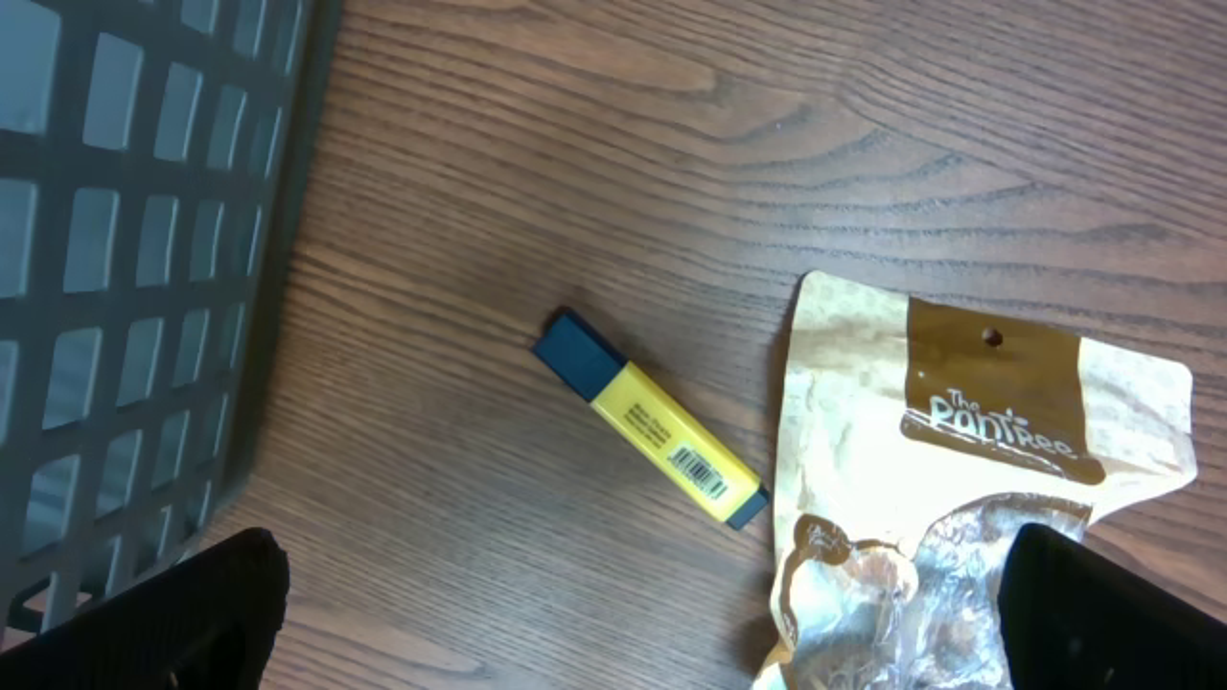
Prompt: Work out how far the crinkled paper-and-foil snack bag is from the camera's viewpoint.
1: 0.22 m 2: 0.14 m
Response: 1

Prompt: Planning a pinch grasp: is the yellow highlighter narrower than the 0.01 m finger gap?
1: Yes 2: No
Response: 2

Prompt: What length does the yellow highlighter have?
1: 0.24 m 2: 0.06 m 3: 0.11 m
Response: 3

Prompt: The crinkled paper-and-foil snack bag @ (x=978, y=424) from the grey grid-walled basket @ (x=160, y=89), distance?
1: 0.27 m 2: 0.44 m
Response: 1

